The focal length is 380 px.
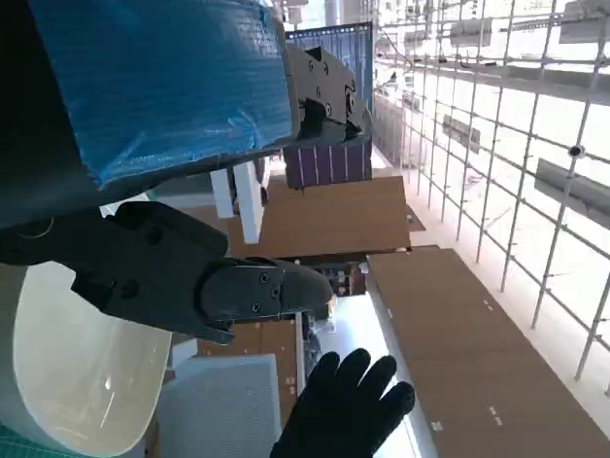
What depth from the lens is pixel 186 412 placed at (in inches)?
40.86

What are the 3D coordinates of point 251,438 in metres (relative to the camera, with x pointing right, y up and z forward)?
(-0.148, -0.572, 1.030)

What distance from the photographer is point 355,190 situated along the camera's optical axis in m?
3.702

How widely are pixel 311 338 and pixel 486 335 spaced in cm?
122.5

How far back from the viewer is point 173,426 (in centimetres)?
103.9

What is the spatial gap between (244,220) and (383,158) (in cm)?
421.2

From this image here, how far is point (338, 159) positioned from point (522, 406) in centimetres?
172.1

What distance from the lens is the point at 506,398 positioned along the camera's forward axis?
209.5 cm

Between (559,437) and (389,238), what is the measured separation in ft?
6.618

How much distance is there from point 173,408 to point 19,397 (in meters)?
0.951

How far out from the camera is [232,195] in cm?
135.6

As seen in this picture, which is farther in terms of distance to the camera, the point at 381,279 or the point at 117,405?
the point at 381,279

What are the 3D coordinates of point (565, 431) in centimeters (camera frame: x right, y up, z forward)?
(133.7, -103.6, 192.8)

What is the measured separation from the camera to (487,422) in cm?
197.4

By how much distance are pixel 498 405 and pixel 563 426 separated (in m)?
0.308

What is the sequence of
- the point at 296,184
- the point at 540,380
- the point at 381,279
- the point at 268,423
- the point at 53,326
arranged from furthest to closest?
the point at 381,279, the point at 540,380, the point at 296,184, the point at 268,423, the point at 53,326

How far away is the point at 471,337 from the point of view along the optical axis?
2.493m

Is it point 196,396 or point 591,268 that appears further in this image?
point 591,268

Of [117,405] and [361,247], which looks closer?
[117,405]

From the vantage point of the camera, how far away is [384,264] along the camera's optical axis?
3.239 m

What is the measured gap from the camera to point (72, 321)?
332mm

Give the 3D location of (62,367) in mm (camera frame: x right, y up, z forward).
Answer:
(-201, -114, 311)

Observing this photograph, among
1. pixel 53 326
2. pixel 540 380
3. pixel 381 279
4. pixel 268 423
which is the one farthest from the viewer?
pixel 381 279
